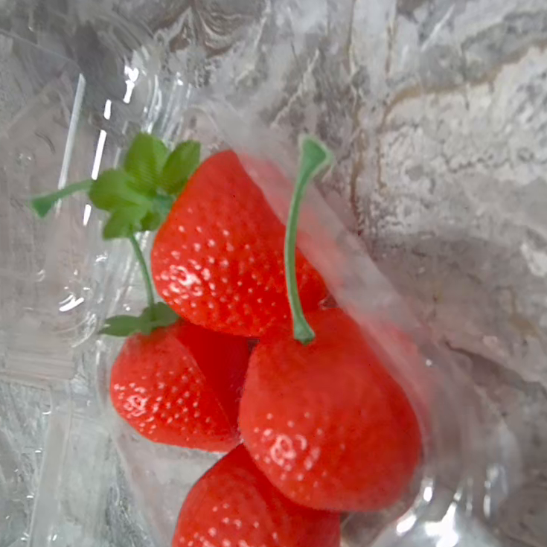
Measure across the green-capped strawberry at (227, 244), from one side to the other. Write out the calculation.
Real size ≈ 3.1 cm
Opposite edges: (153, 249), (283, 241)
Apparent size = sqrt((283 - 153)^2 + (249 - 241)^2) = 130 px
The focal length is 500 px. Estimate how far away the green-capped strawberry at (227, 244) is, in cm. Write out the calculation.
Distance from the camera = focal length * real size / apparent size = 500 * 3.1 / 130 = 11.9 cm
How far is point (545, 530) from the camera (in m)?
0.100
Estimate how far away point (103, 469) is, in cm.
23.8
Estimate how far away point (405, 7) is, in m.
0.108
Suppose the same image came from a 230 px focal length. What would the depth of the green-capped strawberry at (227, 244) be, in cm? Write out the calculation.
Distance from the camera = focal length * real size / apparent size = 230 * 3.1 / 130 = 5.5 cm
